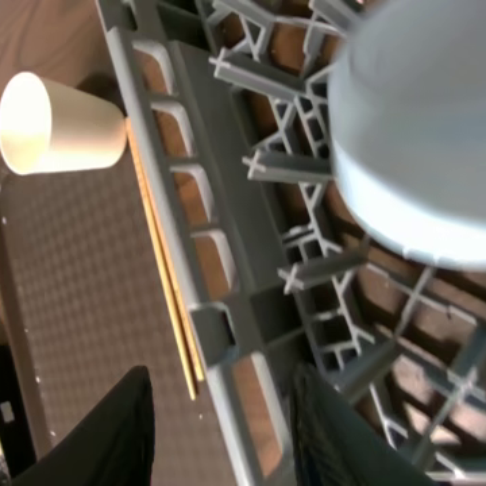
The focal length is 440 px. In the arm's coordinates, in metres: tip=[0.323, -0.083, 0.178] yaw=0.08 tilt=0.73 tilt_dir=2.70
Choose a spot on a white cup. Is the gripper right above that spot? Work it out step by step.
White cup: at (62, 134)
Going straight down, the gripper lands at: (420, 281)
Offset right in the picture: about -0.230 m
Offset up in the picture: about 0.091 m
Picture right, in the arm's axes = (cos(yaw), sin(yaw)) = (cos(0.08), sin(0.08)) = (0.997, 0.080)
Picture up, in the arm's axes = (-sin(yaw), cos(yaw)) = (-0.080, 0.997)
Move = offset right * picture right + offset up * picture up = -0.230 * (0.997, 0.080) + 0.091 * (-0.080, 0.997) = (-0.237, 0.072) m
New position = tip + move = (0.323, -0.083) + (-0.237, 0.072) = (0.086, -0.011) m
Length of the move = sqrt((-0.237)^2 + 0.072^2) = 0.248 m
Lined up (within 0.02 m)? 0.248 >= 0.02, so no
